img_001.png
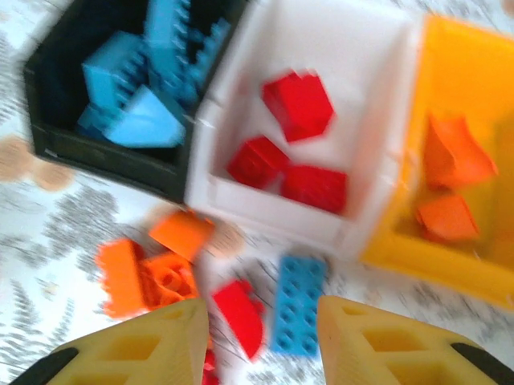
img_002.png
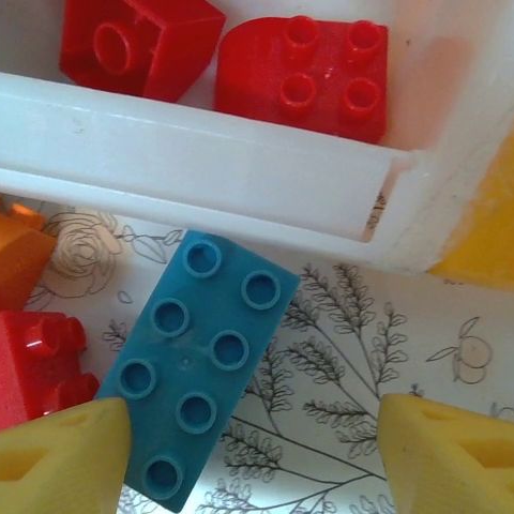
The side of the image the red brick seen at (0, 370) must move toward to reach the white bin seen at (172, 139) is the right.
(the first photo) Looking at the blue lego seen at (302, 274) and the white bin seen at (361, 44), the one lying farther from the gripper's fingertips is the white bin.
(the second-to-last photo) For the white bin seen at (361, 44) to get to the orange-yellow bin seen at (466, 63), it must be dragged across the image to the right.
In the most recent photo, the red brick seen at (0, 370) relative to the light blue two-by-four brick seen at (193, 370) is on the left.
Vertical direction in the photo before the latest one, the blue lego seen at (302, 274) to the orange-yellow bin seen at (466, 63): up.
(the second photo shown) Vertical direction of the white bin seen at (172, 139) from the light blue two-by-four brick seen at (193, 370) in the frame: up
